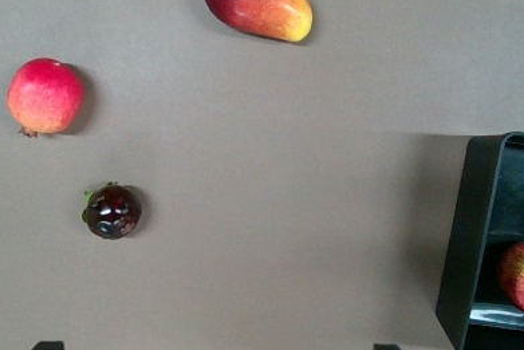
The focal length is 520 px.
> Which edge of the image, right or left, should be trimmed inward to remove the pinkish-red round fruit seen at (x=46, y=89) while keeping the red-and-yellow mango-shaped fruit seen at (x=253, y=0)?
left
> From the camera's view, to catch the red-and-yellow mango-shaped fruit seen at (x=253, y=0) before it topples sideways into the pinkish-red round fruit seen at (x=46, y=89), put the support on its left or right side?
left
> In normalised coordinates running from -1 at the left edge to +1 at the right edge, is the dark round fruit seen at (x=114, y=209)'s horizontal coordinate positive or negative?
negative
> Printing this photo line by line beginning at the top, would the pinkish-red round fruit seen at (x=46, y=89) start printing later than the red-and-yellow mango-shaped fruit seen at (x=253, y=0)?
yes
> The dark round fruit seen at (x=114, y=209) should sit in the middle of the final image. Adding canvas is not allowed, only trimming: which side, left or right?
right
